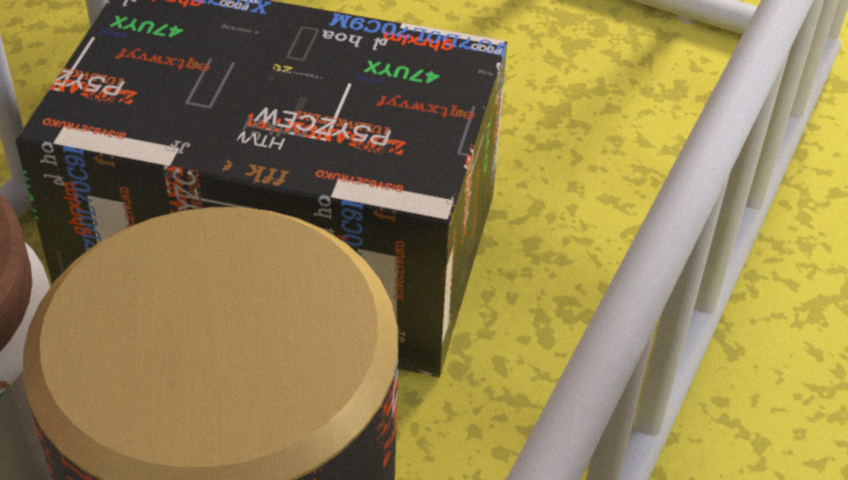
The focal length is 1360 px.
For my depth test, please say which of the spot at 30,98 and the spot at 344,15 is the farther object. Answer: the spot at 30,98
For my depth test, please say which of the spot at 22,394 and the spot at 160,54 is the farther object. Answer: the spot at 160,54
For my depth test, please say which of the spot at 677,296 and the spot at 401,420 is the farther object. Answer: the spot at 401,420
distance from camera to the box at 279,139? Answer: 370 millimetres
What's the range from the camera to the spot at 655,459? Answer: 371 millimetres
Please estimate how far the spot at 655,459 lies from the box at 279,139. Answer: 134 millimetres
